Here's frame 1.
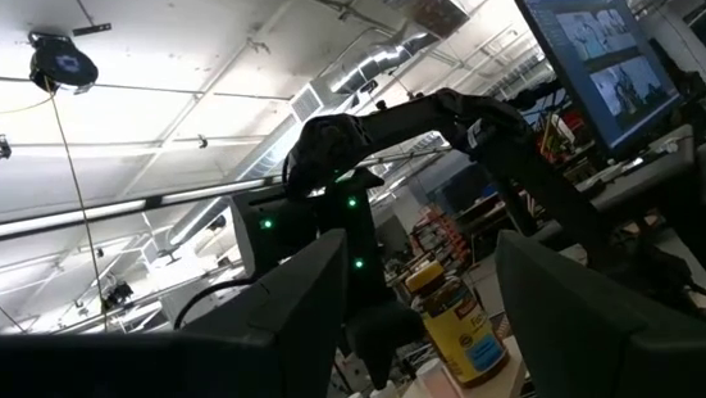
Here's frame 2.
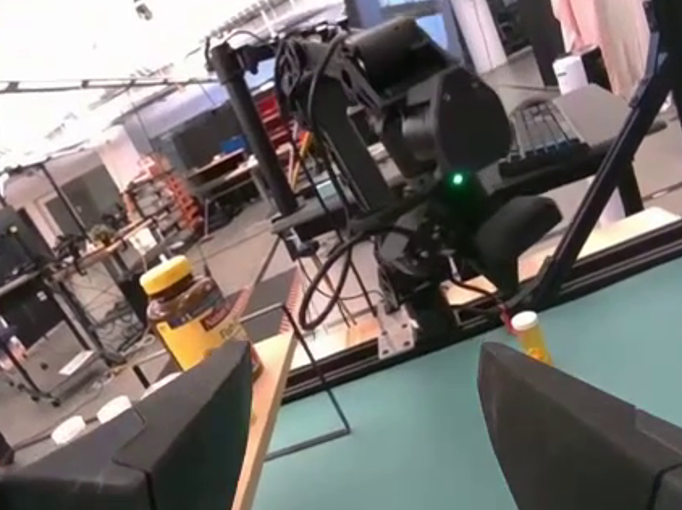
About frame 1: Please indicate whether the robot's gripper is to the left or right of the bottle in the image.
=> Left
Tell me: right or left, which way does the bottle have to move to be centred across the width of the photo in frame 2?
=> Right
